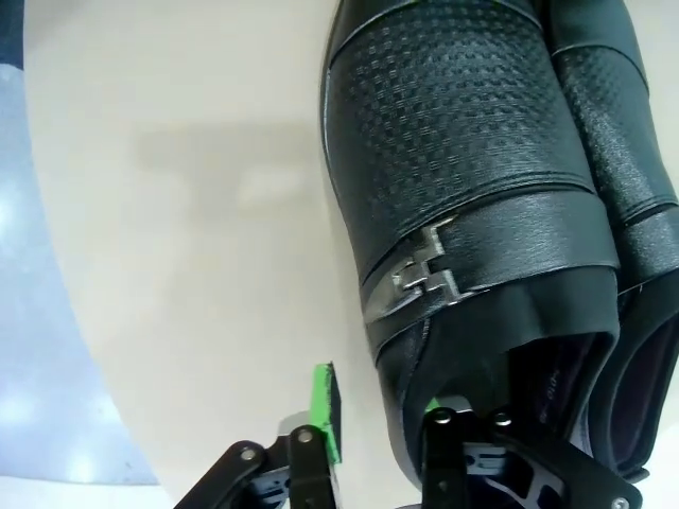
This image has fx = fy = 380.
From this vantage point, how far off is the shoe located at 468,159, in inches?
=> 4.1 in
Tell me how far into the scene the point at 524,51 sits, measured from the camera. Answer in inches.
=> 4.2 in
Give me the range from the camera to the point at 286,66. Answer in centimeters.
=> 14.0 cm
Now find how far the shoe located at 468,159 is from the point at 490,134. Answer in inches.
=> 0.4 in
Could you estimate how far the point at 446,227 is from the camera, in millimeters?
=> 105 mm
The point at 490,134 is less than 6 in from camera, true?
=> yes
